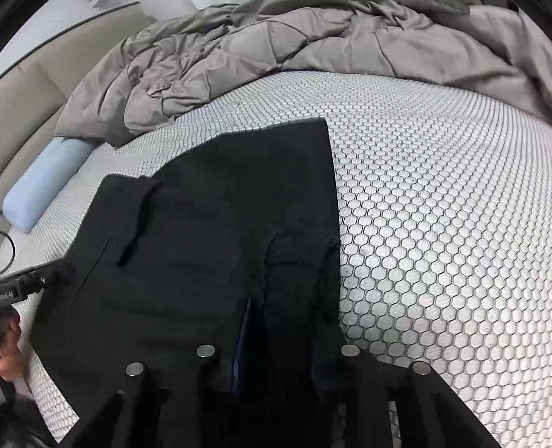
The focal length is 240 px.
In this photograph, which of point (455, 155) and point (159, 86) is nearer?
point (455, 155)

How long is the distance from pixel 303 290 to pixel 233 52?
0.432 meters

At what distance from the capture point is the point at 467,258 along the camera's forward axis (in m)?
0.096

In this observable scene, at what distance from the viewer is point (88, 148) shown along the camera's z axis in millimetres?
527

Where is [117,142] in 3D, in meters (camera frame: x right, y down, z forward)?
(-0.357, -0.195, 0.431)

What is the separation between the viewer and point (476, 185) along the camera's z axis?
4.81 inches

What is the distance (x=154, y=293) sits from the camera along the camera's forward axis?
14.2 centimetres

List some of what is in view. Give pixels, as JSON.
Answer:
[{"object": "headboard", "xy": [8, 99]}]

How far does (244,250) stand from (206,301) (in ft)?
0.124

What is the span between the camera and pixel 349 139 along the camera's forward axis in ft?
0.599

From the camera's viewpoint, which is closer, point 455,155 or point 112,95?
point 455,155

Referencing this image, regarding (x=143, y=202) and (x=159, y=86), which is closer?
(x=143, y=202)

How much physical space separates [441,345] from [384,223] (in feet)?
0.235

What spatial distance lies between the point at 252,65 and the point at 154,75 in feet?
0.861

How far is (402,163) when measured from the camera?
0.150m

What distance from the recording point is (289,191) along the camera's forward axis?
15.8 cm

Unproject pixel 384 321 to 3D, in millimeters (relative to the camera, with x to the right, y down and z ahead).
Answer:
(49, 42, 92)

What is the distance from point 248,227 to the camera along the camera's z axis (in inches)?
5.87
